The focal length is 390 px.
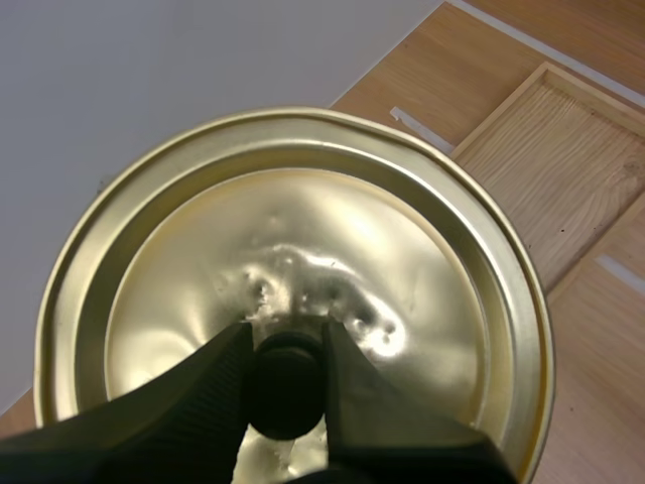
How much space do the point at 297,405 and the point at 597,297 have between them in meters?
0.343

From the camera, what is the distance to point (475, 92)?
435mm

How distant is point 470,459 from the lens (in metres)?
0.050

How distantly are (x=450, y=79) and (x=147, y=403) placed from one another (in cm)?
46.5

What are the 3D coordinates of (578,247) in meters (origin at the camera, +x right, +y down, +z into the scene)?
(0.228, 0.006, 0.355)

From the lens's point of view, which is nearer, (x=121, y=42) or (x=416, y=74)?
(x=121, y=42)

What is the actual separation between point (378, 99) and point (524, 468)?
0.406m

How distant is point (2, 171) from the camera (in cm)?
24.4

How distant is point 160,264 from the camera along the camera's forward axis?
5.42 inches

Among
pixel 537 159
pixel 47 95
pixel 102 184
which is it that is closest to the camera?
pixel 47 95

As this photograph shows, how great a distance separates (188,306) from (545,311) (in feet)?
0.395

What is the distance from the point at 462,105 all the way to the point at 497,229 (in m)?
0.349

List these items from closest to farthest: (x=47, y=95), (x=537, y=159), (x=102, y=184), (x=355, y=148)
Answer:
(x=355, y=148)
(x=47, y=95)
(x=102, y=184)
(x=537, y=159)

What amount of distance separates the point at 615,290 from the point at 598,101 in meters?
0.187

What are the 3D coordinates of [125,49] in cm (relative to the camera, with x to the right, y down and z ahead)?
(-13.0, -12.2, 24.8)

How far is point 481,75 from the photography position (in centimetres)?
44.0

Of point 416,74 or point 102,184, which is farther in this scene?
point 416,74

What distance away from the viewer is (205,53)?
0.292 m

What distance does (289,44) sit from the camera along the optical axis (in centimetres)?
34.8

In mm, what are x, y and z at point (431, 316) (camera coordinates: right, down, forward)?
(36, 26, 137)

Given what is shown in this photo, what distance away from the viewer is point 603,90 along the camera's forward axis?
0.408 metres

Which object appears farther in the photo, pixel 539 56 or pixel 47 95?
pixel 539 56

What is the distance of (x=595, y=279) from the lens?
35.2cm
